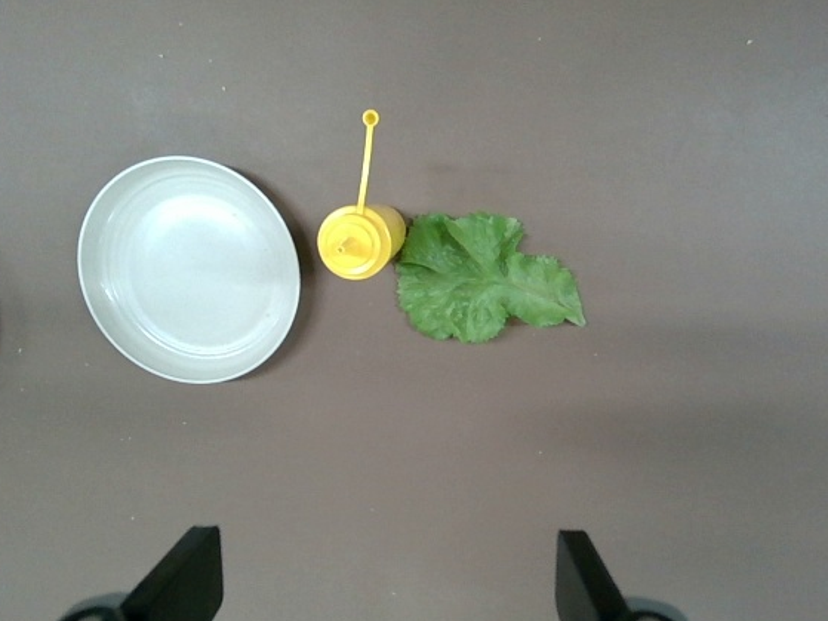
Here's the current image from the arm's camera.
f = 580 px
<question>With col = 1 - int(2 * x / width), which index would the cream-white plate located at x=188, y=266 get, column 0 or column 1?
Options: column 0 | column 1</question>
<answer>column 1</answer>
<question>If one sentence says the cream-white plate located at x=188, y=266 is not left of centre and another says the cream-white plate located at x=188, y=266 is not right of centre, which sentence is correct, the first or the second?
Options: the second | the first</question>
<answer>the second</answer>
